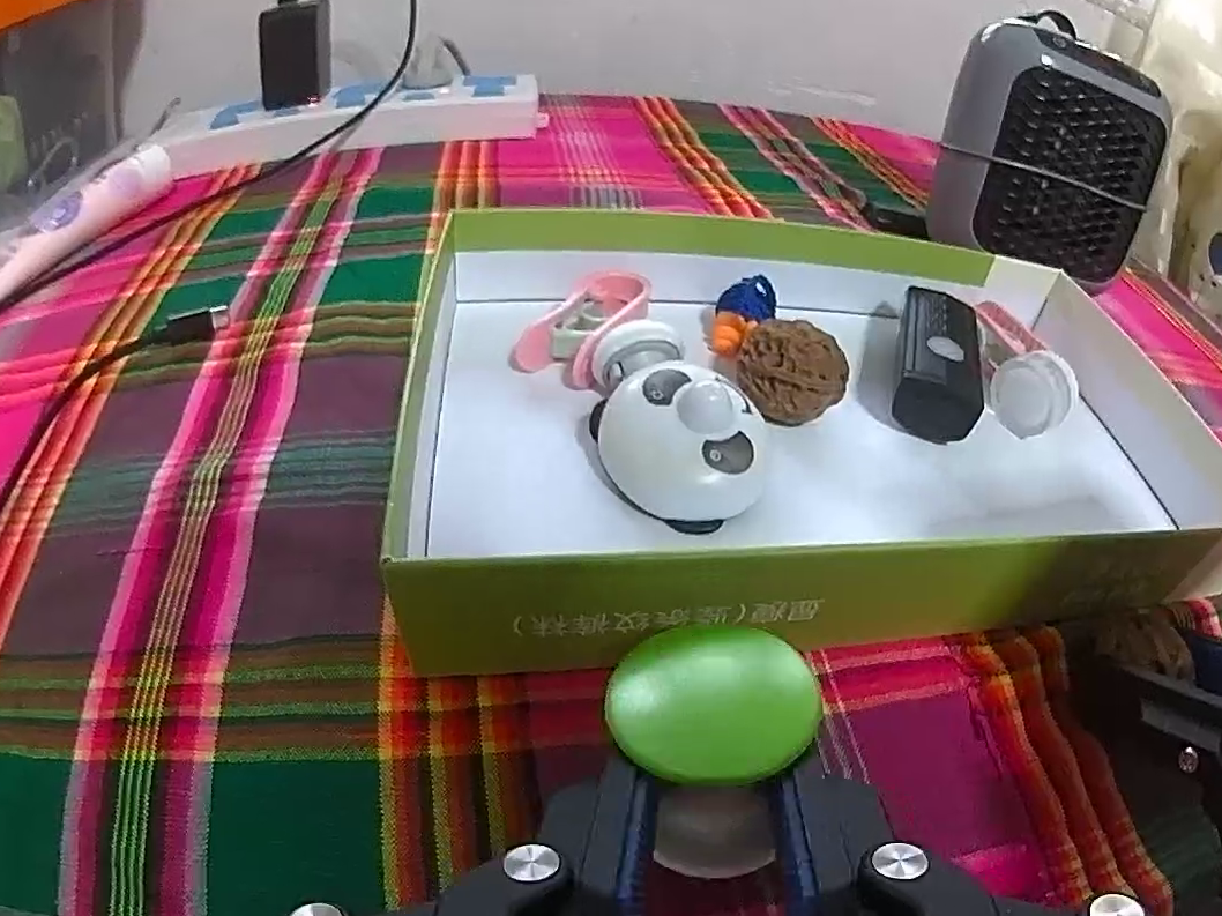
Question: If this photo were flipped vertically, which side of the grey grilled fan heater near (1053, 147) would the brown wrinkled walnut near (790, 365) appear on, right or left?
Answer: left

Question: From the camera's view, a person staring at the grey grilled fan heater near (1053, 147) hears 'look at the brown wrinkled walnut near (790, 365)'. Which way do they turn, right or left?
Answer: left

Question: Were the two exactly the same model, which would appear bigger in this gripper's view, the white panda-faced toy near (682, 439) or the grey grilled fan heater near (1053, 147)?
Answer: the white panda-faced toy

